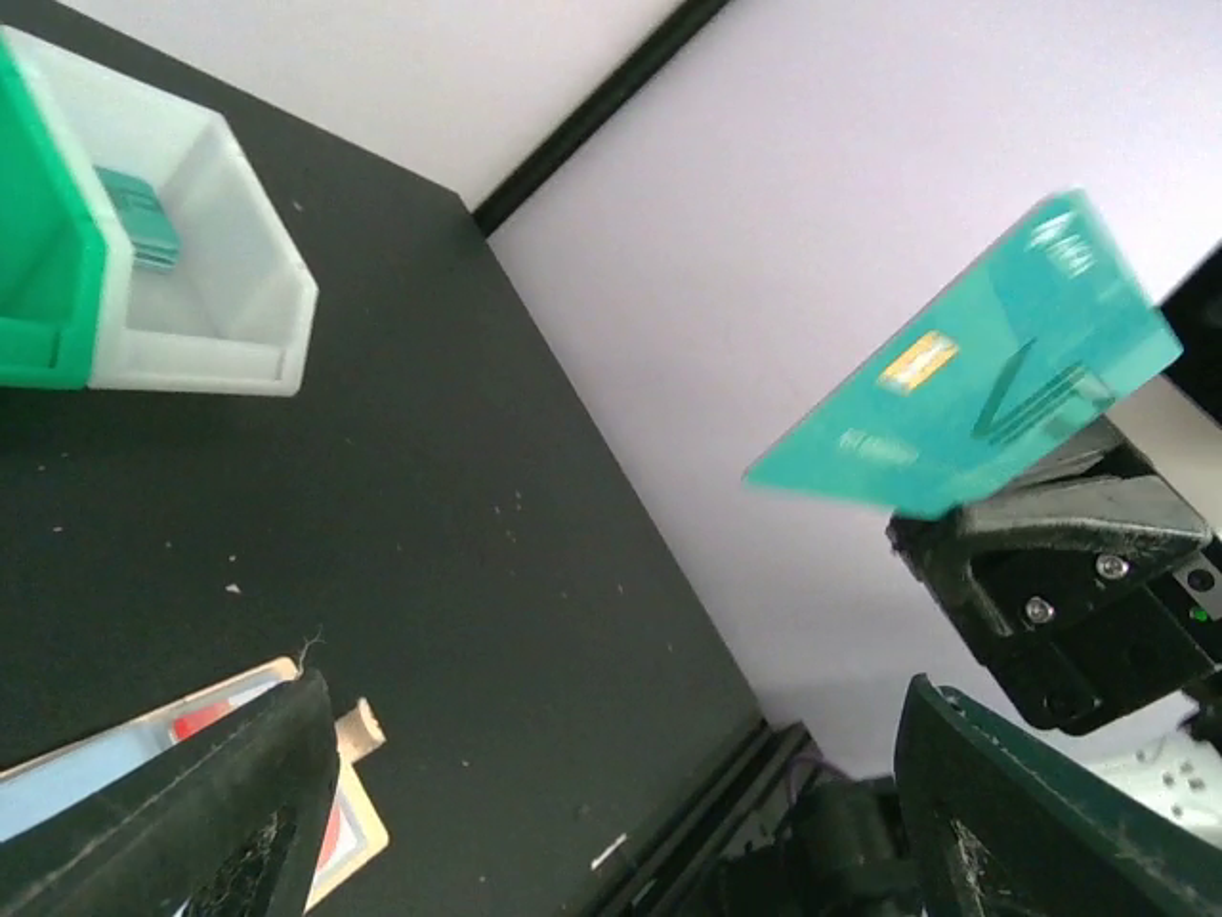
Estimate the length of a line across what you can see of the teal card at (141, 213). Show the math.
Actual size ≈ 6.6 cm
Edges: (124, 171), (166, 272)
Apparent size = sqrt((166 - 124)^2 + (272 - 171)^2) = 109 px
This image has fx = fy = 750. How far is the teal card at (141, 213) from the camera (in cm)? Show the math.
Distance = focal length * actual size / apparent size = 750 * 6.6 / 109 = 45.4 cm
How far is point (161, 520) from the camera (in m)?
0.364
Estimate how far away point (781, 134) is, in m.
0.814
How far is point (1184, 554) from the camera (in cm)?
17.7
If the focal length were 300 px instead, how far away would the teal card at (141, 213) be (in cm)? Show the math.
Distance = focal length * actual size / apparent size = 300 * 6.6 / 109 = 18.2 cm
